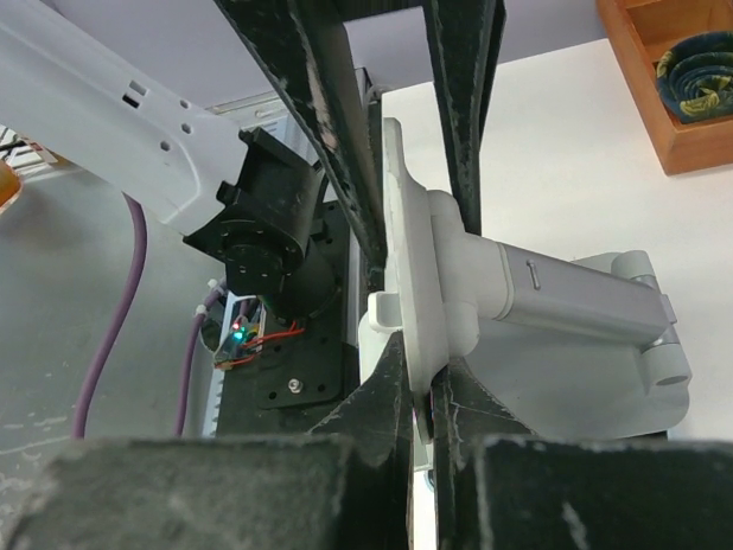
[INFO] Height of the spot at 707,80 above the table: 4.2 cm
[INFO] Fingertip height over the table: 21.3 cm
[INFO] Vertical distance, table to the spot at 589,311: 21.7 cm
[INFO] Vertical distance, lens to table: 34.4 cm
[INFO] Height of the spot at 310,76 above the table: 28.0 cm
